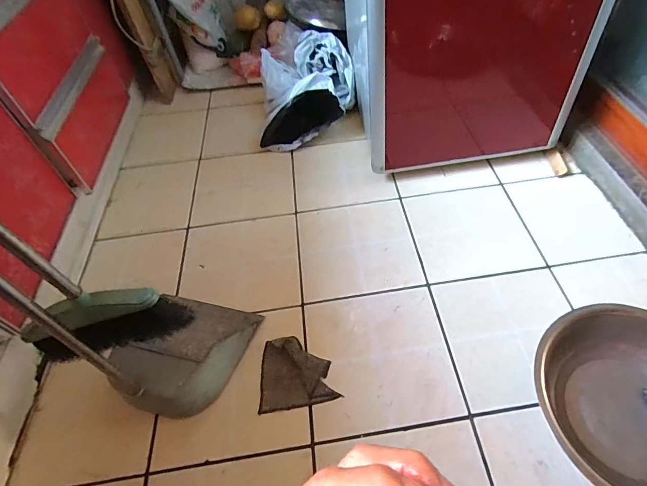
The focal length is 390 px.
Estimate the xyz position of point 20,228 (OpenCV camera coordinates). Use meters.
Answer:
(-0.639, -0.030, 0.889)

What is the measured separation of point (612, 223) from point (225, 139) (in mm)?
1172

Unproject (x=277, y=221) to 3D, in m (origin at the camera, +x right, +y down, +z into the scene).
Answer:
(-0.124, -0.061, 1.104)

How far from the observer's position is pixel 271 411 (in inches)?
31.00

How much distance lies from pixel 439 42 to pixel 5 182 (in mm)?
1435

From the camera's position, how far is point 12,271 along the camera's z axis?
0.799 metres

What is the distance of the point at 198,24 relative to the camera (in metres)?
1.429

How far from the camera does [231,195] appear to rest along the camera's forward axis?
118.7cm

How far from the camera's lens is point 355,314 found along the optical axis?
0.889 meters

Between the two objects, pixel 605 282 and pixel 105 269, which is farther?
pixel 105 269

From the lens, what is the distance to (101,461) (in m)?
0.844

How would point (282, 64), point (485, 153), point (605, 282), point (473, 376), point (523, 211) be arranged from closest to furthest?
point (473, 376)
point (605, 282)
point (523, 211)
point (485, 153)
point (282, 64)

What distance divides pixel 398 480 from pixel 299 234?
2.992 ft

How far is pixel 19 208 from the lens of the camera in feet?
2.920

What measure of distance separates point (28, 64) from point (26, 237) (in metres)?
0.382

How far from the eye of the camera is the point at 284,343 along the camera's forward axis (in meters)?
0.864

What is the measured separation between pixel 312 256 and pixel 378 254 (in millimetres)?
168

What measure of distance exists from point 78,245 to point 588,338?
3.942 feet

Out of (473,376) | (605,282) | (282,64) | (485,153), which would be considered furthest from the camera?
(282,64)

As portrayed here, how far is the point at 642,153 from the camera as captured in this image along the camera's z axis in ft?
3.103

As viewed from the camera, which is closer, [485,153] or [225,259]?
[225,259]

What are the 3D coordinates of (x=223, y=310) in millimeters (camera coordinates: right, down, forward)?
(-230, 157, 936)

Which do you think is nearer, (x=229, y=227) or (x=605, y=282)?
(x=605, y=282)
